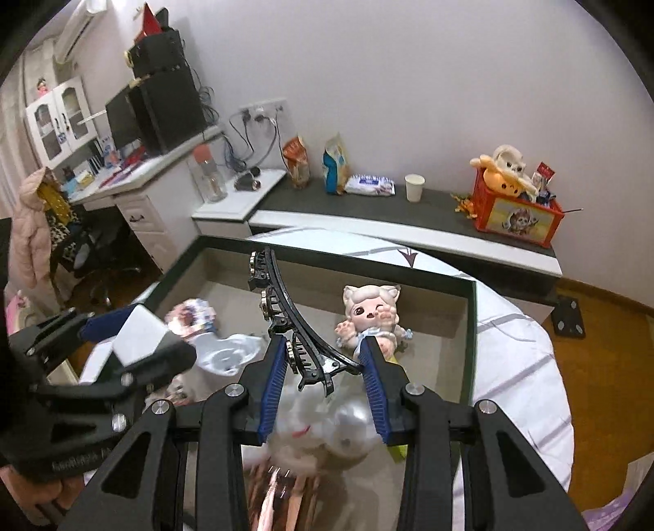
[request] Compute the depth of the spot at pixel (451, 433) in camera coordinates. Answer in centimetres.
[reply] Maybe 6.3 centimetres.
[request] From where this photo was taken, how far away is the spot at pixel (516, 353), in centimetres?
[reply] I'd say 17.2 centimetres.
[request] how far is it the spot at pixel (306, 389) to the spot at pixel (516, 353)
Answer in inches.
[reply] About 7.4 inches.
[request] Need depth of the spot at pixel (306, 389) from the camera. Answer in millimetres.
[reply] The spot at pixel (306, 389) sits about 140 millimetres away.
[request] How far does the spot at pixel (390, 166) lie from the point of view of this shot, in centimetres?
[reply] Estimated at 93.1 centimetres.
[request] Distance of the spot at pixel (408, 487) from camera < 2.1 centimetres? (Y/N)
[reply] N.
